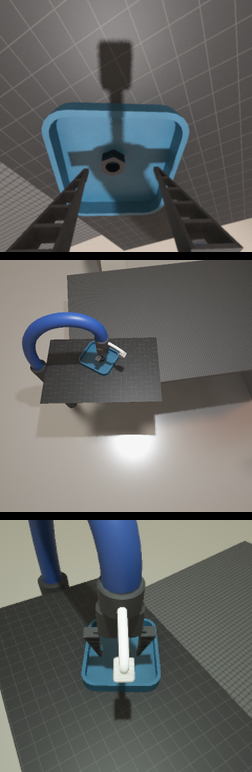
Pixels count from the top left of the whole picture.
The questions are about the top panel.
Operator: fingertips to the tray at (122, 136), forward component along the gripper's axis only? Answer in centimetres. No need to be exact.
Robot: About 4 centimetres along the axis.
